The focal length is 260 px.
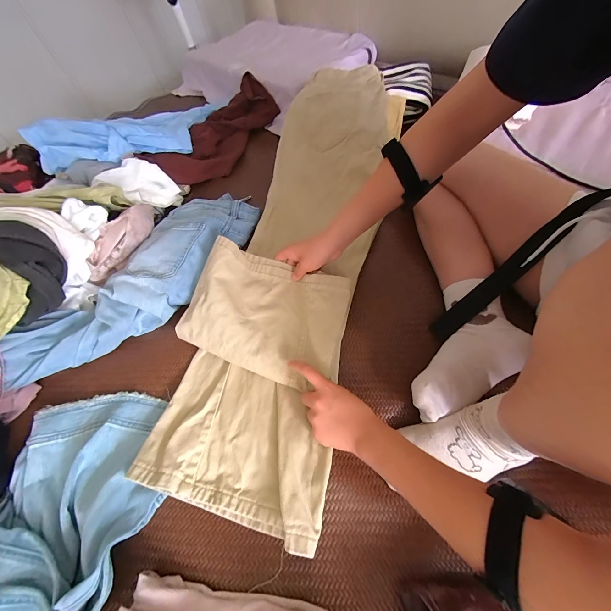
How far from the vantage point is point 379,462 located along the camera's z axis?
0.957 feet

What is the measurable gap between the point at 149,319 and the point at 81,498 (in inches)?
10.28

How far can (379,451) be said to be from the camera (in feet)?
0.976

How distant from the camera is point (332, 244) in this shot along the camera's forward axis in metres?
0.406

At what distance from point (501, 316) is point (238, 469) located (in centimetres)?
44.5

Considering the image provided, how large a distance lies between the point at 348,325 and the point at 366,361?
69 millimetres

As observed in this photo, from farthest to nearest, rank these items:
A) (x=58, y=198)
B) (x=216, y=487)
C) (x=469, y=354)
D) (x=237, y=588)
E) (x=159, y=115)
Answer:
(x=159, y=115)
(x=58, y=198)
(x=469, y=354)
(x=216, y=487)
(x=237, y=588)

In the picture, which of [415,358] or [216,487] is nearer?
[216,487]

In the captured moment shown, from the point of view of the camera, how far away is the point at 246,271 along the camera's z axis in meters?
0.475

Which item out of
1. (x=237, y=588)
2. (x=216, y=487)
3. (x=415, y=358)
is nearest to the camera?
(x=237, y=588)

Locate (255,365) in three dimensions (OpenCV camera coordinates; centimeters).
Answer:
(-7.6, 9.2, 39.9)

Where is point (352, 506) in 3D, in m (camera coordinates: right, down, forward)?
(0.059, 0.254, 0.330)

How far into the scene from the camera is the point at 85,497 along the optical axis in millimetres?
337

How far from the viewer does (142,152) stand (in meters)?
0.667

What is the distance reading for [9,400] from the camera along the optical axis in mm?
431

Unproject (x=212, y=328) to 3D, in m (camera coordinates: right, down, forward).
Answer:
(-0.147, 0.036, 0.413)

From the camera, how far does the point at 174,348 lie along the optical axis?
46.1 centimetres

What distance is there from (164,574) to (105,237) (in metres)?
0.538

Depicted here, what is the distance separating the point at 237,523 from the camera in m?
0.329

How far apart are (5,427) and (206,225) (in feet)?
1.472

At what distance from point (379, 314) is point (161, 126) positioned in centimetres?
74.5

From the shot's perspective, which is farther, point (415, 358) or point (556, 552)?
point (415, 358)

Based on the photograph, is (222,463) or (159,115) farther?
(159,115)
